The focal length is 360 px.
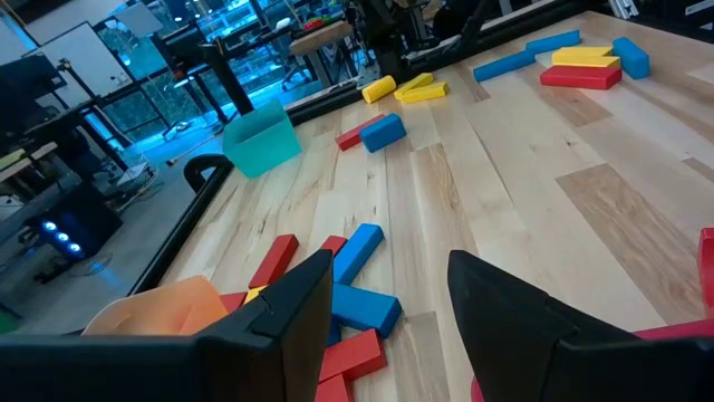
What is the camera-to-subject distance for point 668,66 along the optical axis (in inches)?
15.84

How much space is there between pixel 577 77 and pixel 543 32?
25.8 cm

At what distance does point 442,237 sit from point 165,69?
4386mm

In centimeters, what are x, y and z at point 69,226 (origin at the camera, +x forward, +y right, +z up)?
(312.3, -254.2, -18.7)

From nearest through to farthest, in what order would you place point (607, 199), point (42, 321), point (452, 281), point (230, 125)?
1. point (452, 281)
2. point (607, 199)
3. point (230, 125)
4. point (42, 321)

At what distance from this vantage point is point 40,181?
3359 mm

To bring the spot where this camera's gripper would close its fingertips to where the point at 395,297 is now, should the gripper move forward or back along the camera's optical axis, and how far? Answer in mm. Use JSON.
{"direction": "forward", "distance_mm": 173}

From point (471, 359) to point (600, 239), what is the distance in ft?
0.759

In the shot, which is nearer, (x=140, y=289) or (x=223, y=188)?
(x=140, y=289)

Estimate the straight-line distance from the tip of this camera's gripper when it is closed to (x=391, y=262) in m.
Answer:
0.232

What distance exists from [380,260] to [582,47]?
42.9cm

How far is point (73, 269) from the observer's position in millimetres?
3156

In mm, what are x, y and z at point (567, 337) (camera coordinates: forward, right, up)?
(58, 34, -22)

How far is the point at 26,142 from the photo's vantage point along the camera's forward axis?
3340mm

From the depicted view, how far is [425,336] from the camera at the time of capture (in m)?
0.263

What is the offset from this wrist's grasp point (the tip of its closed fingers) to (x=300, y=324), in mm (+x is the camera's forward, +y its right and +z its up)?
(-42, -21, -3)

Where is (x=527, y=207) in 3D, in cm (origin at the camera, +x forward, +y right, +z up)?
(32.2, 15.0, -0.2)

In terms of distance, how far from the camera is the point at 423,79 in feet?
2.168

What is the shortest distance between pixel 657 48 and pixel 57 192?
4.194 meters

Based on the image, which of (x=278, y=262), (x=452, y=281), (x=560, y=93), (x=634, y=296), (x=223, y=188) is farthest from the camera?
(x=223, y=188)

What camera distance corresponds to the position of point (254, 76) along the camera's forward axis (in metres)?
3.938

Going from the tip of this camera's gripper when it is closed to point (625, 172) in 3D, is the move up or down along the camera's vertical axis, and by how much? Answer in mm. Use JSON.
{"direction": "up", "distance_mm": 47}

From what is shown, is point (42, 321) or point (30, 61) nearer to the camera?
point (42, 321)

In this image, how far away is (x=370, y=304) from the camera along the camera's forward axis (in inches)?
11.32

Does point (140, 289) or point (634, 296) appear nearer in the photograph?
point (634, 296)

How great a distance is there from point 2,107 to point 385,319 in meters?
4.498

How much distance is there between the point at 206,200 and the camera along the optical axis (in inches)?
25.12
